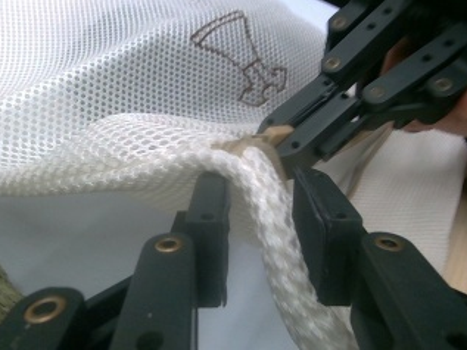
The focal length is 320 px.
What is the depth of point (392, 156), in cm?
27.9
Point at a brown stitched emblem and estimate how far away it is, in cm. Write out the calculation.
Position in the image: (229, 28)
Opposite edges: (213, 21), (266, 90)
Size in the image = √((266 - 213)² + (90 - 21)²) = 87 px
True size ≈ 6.4 cm
Depth = focal length · true size / size in the image = 320 · 6.4 / 87 = 23.5 cm
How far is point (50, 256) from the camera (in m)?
0.178
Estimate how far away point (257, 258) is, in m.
0.203
